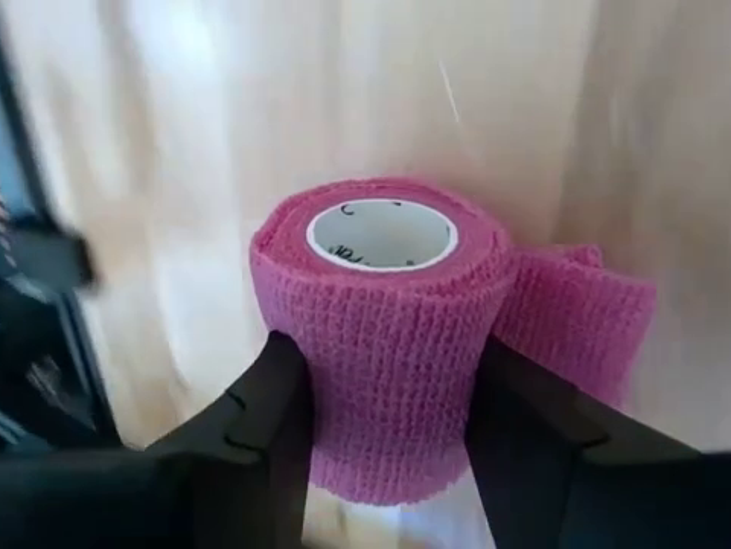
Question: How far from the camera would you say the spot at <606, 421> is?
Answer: Its depth is about 6.7cm.

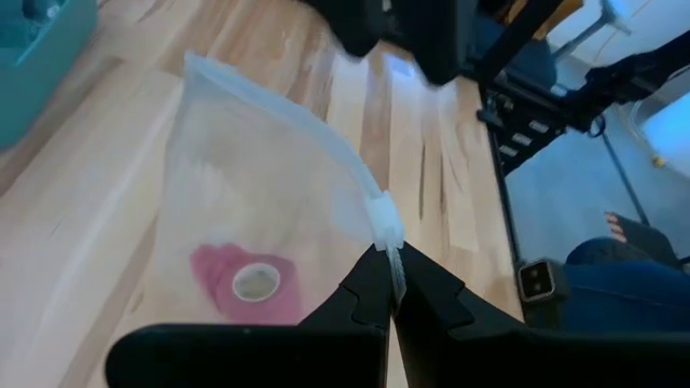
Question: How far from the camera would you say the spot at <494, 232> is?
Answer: Its depth is about 47.6cm.

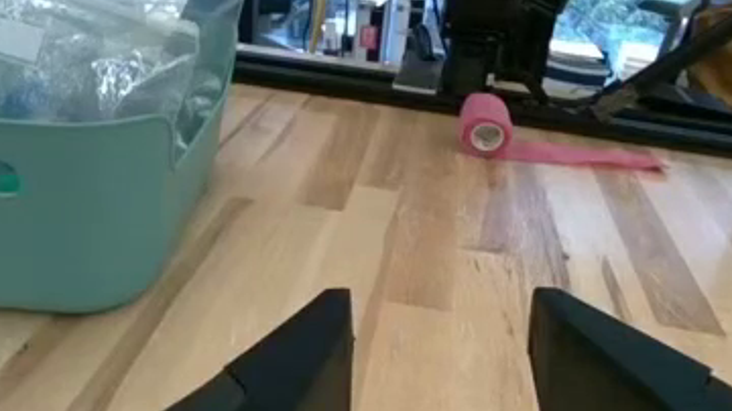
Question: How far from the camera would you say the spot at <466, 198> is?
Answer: Its depth is about 56.1cm.

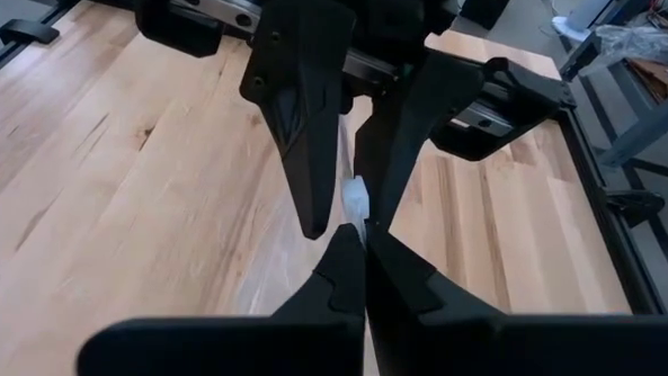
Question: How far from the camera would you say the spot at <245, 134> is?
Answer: Its depth is about 41.6cm.

